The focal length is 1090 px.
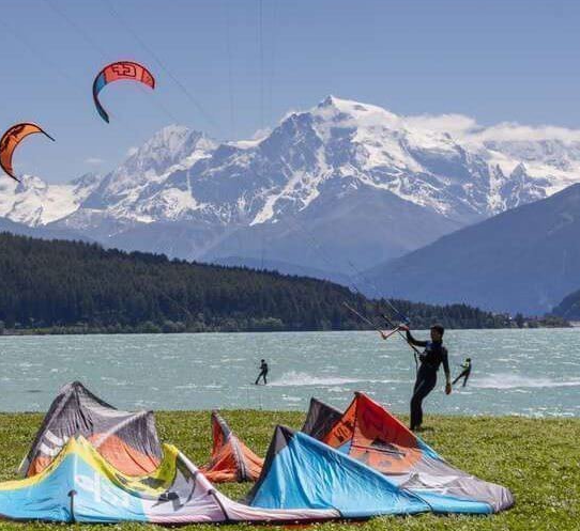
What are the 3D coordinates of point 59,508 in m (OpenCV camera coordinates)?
(-3.95, 4.17, 18.80)

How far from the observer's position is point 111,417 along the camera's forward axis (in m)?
25.6

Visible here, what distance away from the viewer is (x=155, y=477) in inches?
803

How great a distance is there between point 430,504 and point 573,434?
39.0ft

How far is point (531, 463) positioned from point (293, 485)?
7.76 metres

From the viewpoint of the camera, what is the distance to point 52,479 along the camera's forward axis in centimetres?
1938

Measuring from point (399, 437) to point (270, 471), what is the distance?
4.16 m

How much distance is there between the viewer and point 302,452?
19925mm

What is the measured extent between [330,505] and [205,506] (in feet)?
7.15

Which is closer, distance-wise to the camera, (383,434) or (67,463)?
(67,463)

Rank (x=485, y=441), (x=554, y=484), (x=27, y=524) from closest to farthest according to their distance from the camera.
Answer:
(x=27, y=524) < (x=554, y=484) < (x=485, y=441)

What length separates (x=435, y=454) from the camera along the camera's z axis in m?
22.1

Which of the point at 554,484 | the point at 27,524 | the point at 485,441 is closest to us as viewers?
the point at 27,524

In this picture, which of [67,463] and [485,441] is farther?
[485,441]

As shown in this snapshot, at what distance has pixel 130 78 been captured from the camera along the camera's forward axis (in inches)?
1552

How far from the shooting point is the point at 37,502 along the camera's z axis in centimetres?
1908

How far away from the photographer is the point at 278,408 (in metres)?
79.4

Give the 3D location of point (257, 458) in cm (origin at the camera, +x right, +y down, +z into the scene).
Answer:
(-73, 433, 2446)

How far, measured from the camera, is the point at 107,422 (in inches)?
999

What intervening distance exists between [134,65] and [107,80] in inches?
43.8

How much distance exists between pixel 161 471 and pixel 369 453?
4.82m

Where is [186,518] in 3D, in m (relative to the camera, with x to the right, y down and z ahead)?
(-1.77, 4.34, 18.74)

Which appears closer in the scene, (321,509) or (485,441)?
(321,509)
